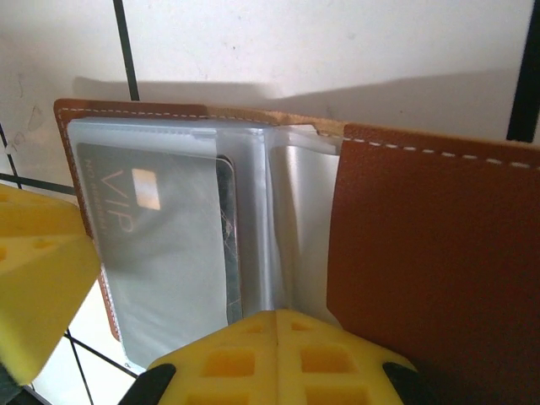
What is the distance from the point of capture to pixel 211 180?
77mm

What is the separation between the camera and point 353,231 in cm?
6.5

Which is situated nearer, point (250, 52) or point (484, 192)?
point (484, 192)

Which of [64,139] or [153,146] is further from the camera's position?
[64,139]

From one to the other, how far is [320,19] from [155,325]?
0.100m

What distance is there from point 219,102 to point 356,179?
45mm

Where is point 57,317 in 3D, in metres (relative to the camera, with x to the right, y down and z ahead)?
(-0.061, 0.032, 0.095)

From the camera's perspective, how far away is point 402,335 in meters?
0.066

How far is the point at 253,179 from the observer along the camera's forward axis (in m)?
0.075

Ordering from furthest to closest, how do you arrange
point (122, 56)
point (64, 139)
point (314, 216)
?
point (64, 139), point (122, 56), point (314, 216)

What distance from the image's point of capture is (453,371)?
6.2 centimetres

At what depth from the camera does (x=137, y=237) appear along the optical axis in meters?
0.098

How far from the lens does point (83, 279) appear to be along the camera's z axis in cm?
10.4

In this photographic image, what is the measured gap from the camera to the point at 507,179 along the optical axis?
0.050 meters

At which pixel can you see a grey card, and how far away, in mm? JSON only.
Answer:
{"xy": [160, 253], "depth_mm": 95}

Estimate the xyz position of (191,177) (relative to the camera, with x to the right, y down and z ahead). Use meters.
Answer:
(-0.019, -0.007, 0.080)

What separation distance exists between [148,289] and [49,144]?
0.274 ft

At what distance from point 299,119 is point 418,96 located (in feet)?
0.078
